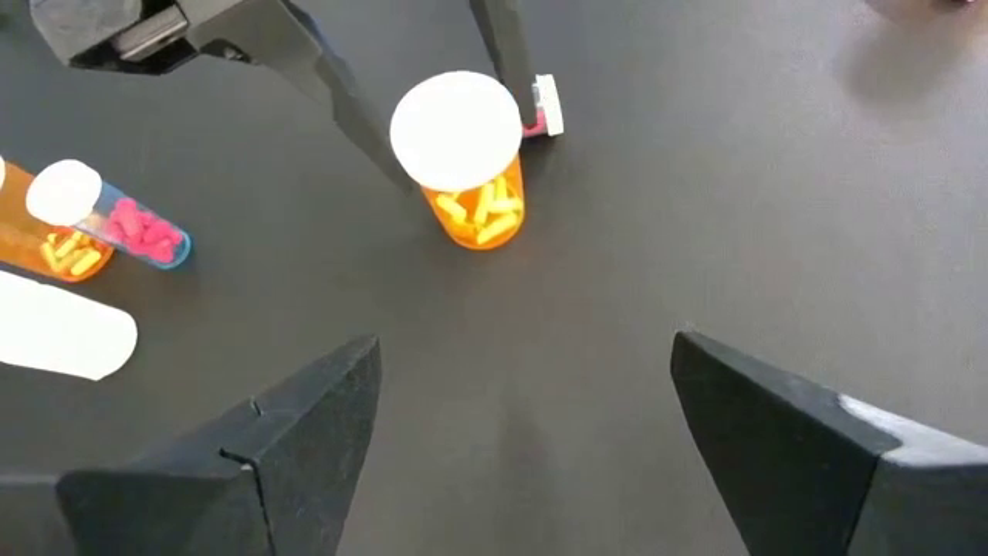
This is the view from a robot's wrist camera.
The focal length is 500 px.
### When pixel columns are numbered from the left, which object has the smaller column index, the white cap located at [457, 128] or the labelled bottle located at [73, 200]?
the labelled bottle

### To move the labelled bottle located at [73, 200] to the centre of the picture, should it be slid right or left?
right

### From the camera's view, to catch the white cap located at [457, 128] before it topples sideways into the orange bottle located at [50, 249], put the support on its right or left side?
left

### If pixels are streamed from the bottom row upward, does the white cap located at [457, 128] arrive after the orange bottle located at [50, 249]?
yes

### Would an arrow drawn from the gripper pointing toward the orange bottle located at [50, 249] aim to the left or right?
left

